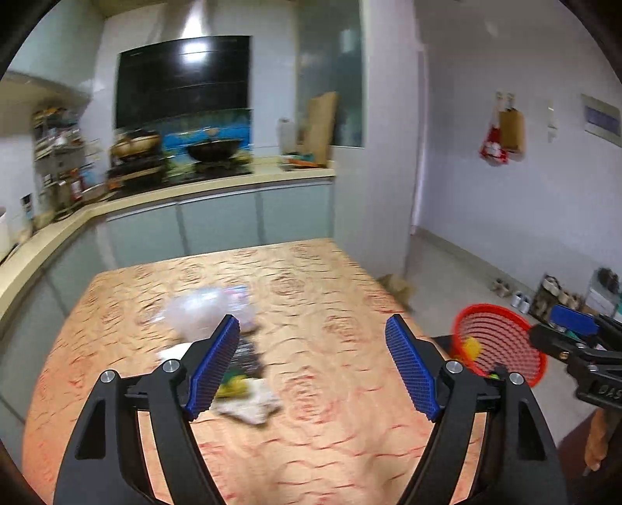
I'd like to know the distance between the plastic bag located at (202, 310) and the tissue located at (253, 404). In metres, please. Answer in a sentence.
From the plastic bag located at (202, 310) to the tissue located at (253, 404) it is 0.130 m.

Which is closer: the spot at pixel (218, 402), the plastic bag located at (202, 310)? Answer in a sentence.
From the camera's viewpoint, the closer of the spot at pixel (218, 402) and the plastic bag located at (202, 310) is the spot at pixel (218, 402).

I'm checking: the spot at pixel (288, 55) further than 3 m from the camera? Write 1 for yes and 0 for no.
0

Is the spot at pixel (432, 236) nearer the camera than the tissue located at (253, 404), or is it the reverse? Answer in a sentence.
Of the spot at pixel (432, 236) and the tissue located at (253, 404), the camera is closer to the tissue located at (253, 404).

